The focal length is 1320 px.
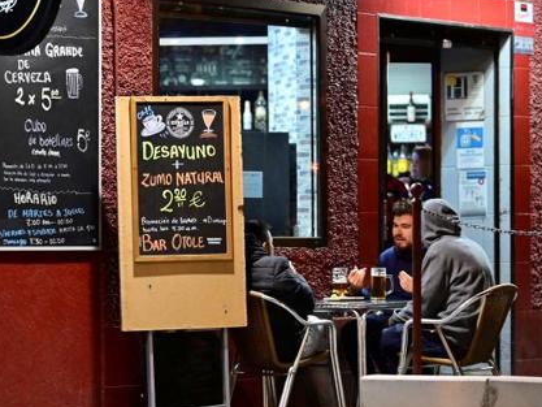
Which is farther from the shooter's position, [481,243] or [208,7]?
[481,243]

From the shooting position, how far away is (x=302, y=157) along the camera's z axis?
876cm

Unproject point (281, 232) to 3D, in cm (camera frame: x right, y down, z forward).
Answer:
(7, 19, 866)

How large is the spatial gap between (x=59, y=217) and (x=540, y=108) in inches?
158

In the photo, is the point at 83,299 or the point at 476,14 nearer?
the point at 83,299

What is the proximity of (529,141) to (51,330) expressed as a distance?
159 inches

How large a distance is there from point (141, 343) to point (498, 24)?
3.70 metres

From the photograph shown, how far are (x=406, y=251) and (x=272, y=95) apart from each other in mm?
1351

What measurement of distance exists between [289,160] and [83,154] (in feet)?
5.22

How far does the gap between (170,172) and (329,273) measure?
1.57 meters

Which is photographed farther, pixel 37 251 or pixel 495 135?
pixel 495 135

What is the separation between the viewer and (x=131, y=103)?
755 cm

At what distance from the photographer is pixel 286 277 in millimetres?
7753

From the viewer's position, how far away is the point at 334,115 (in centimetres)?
880

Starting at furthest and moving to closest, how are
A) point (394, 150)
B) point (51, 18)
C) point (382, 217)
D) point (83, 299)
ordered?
point (394, 150), point (382, 217), point (83, 299), point (51, 18)

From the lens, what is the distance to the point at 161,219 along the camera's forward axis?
758 cm

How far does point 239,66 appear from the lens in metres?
8.60

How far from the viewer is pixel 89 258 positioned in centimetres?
770

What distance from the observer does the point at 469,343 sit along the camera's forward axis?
7.70 m

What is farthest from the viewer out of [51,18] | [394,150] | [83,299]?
[394,150]

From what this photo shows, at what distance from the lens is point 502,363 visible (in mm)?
9709

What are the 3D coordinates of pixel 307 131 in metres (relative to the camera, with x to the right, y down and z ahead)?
(0.24, -0.48, 8.81)

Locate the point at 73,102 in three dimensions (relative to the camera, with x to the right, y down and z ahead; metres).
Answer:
(-1.15, -0.59, 7.66)
